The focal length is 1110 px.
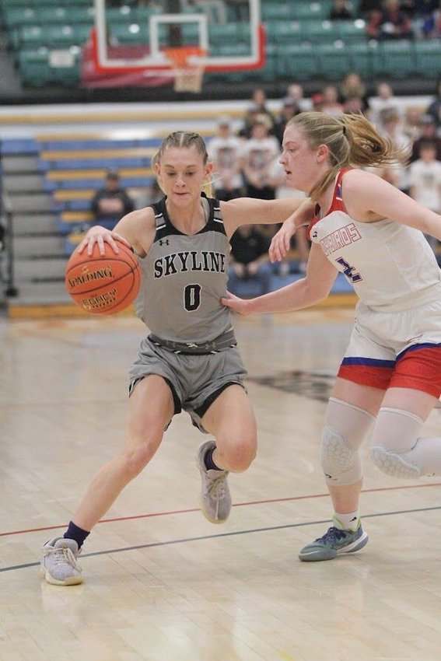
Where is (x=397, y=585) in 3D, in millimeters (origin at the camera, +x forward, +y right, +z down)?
(3930, 628, 904)

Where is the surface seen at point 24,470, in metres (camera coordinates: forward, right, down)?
(6.01, -1.06, 0.76)

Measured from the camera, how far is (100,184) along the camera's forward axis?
54.6ft

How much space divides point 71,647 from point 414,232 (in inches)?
77.2

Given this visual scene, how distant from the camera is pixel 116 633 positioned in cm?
350

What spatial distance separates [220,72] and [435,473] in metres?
15.2

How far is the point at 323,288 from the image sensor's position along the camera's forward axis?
4.48 meters

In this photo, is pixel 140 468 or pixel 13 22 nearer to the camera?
pixel 140 468

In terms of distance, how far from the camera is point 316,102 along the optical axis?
15.0 metres

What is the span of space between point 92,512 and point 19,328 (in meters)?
9.09

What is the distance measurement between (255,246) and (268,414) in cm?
692

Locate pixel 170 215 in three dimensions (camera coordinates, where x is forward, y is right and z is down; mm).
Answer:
(4406, -198, -455)

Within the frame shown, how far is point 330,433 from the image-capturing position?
4.21 metres

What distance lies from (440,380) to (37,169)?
13.7 meters

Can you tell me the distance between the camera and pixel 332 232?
416 cm

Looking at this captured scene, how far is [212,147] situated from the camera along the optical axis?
14.8 m

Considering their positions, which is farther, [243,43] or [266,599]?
[243,43]

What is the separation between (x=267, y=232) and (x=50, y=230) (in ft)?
11.6

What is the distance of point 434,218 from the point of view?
149 inches

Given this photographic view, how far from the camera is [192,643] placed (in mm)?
3391

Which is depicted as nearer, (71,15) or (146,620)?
(146,620)
